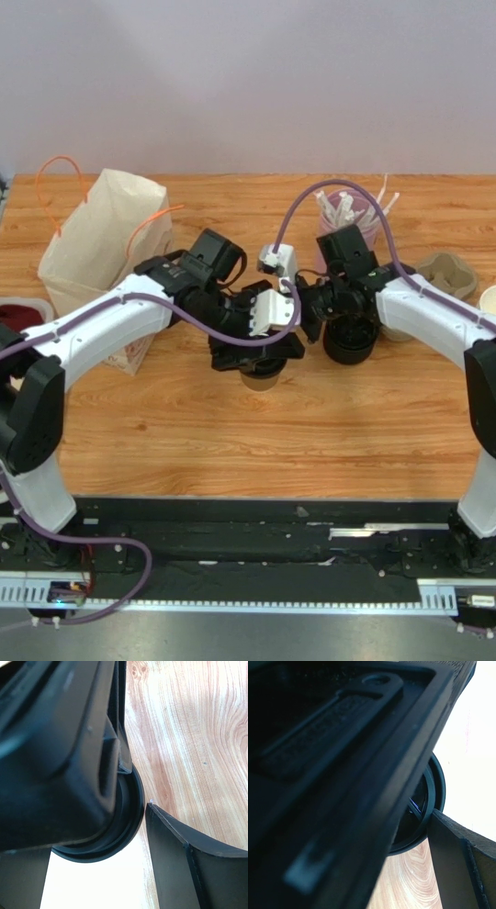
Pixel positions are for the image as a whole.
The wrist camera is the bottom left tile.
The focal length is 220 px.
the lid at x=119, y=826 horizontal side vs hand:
right
